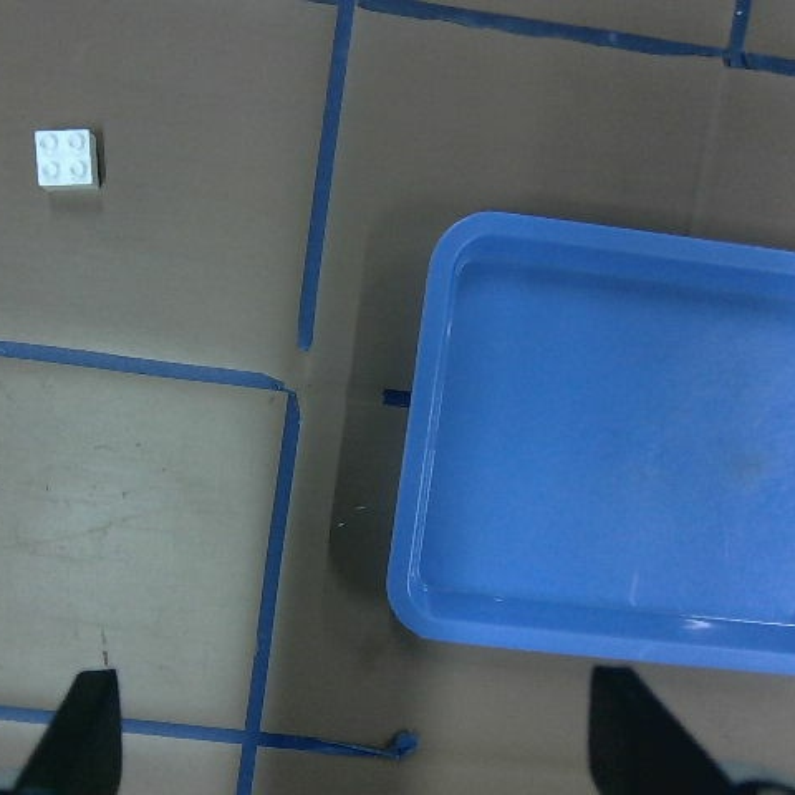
If the blue tray at pixel [613, 492] were pushed to the left in the image, would it end up nearer the photo's centre? Answer: Yes
Of the left or right border of the picture, which does the blue tray at pixel [613, 492] sit nearer to? Answer: Right
In a right-to-left scan of the image, is the white block at pixel [65, 153] met after or before the midpoint? Answer: After
